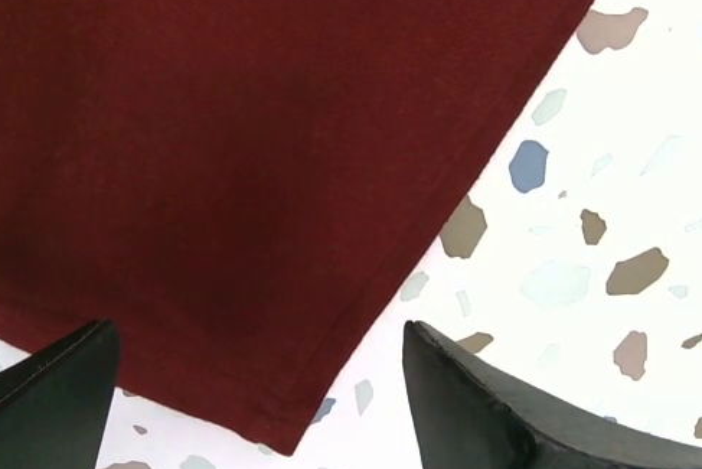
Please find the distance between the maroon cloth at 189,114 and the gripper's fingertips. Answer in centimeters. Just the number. 6.0
